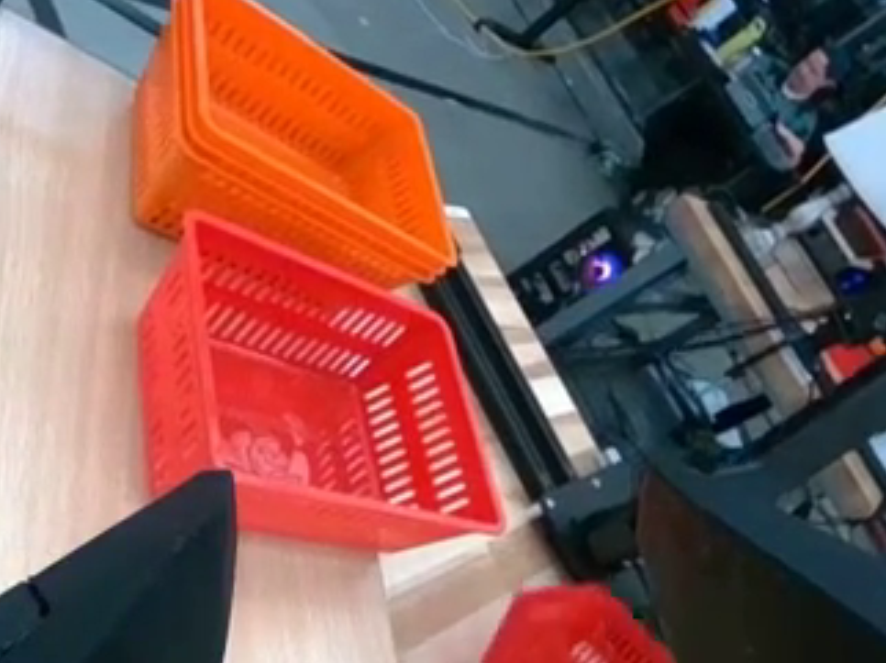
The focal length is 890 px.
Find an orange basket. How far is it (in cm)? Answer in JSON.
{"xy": [240, 149], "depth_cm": 36.2}
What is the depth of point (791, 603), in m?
0.07
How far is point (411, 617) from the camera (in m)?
0.62
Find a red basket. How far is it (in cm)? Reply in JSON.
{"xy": [301, 381], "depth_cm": 41.9}
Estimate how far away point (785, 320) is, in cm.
201.6
